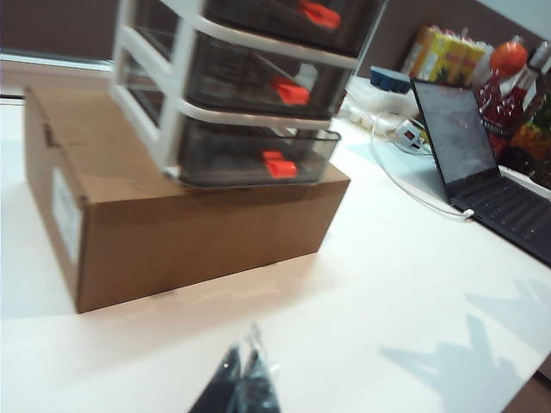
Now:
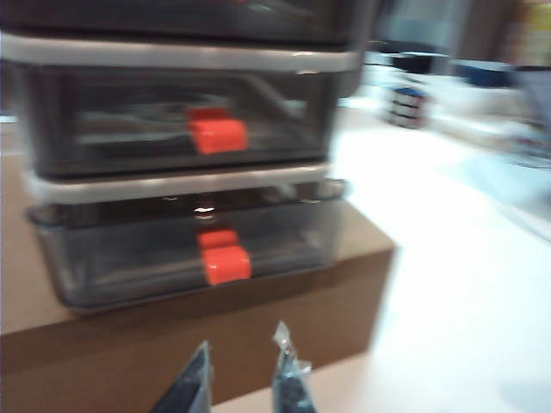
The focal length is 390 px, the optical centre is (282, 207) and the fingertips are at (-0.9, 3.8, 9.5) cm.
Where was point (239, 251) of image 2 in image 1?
[286, 163]
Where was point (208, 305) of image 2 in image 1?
[252, 198]
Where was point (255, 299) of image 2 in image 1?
[276, 199]
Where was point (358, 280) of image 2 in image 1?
[328, 197]
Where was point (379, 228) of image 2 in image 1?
[339, 169]
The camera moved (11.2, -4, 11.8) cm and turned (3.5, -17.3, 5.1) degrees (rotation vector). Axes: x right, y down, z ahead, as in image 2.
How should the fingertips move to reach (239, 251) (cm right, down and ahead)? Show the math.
Same point in image 1: (286, 163)
Lens distortion: small
Corrected for the turn = (286, 163) rotated by (-3.5, 17.3, -5.1) degrees = (404, 180)
Parallax in x = 404 - 239 = 165 px
Pixels from centre = 404 - 282 = 122 px
Depth = (focal length * move right - pixels from centre * move ahead) / parallax = (390 * 11.2 - 122 * 11.8) / 165 = (4368 - 1439.6) / 165 = 2928.4 / 165 = 17.7 cm
Right of the camera = (x - centre x) * depth / focal length = (239 - 282) * 17.7 / 390 = -2.0 cm
Down from the camera = (y - centre y) * depth / focal length = (251 - 207) * 17.7 / 390 = 2.0 cm
Offset = (right, down, depth) - fingertips = (-2.0, 2.0, 17.7) - (-0.9, 3.8, 9.5) = (-1.1, -1.8, 8.2) cm
Is that point where the fingertips would close? no
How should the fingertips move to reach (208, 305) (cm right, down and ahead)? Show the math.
Same point in image 1: (252, 198)
Lens distortion: small
Corrected for the turn = (252, 198) rotated by (-3.5, 17.3, -5.1) degrees = (372, 219)
Parallax in x = 372 - 208 = 164 px
Pixels from centre = 372 - 282 = 90 px
Depth = (focal length * move right - pixels from centre * move ahead) / parallax = (390 * 11.2 - 90 * 11.8) / 164 = (4368 - 1062) / 164 = 3306 / 164 = 20.2 cm
Right of the camera = (x - centre x) * depth / focal length = (208 - 282) * 20.2 / 390 = -3.8 cm
Down from the camera = (y - centre y) * depth / focal length = (305 - 207) * 20.2 / 390 = 5.1 cm
Offset = (right, down, depth) - fingertips = (-3.8, 5.1, 20.2) - (-0.9, 3.8, 9.5) = (-2.9, 1.3, 10.7) cm
Is that point where the fingertips would close? no
